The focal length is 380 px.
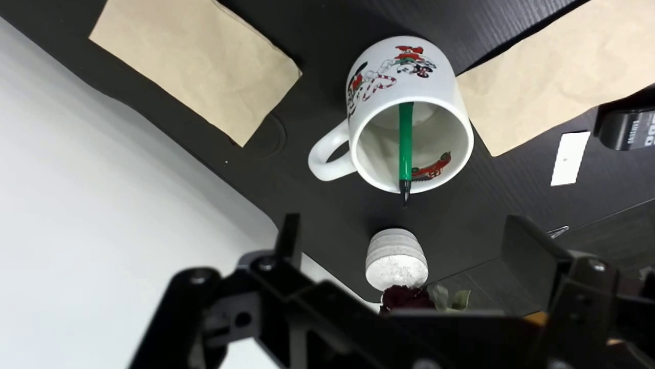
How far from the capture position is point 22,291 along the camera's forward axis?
322mm

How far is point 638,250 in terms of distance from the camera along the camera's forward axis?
1.719 feet

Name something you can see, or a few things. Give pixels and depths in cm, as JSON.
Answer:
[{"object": "white mug", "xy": [379, 87], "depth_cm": 27.6}, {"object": "green pen", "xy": [406, 143], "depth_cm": 32.6}]

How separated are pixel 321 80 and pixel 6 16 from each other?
0.927 ft

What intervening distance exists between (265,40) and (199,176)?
0.250m

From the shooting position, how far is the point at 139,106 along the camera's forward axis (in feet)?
1.248

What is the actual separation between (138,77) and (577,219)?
53.2 centimetres

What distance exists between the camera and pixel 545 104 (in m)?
0.370

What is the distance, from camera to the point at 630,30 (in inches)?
12.68

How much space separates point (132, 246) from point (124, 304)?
0.066 m

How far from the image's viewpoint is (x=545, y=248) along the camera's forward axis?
0.129m

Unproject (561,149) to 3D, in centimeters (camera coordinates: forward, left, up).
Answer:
(40.8, -25.0, 3.9)

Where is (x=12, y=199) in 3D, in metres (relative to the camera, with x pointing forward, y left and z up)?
(0.343, 0.290, -0.012)

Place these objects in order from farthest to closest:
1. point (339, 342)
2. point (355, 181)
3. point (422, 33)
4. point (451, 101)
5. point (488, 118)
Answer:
point (355, 181)
point (488, 118)
point (422, 33)
point (451, 101)
point (339, 342)

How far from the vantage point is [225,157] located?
41.9 cm

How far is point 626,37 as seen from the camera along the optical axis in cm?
32.5

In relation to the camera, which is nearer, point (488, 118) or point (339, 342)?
point (339, 342)

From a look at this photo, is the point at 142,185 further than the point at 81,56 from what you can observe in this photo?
Yes
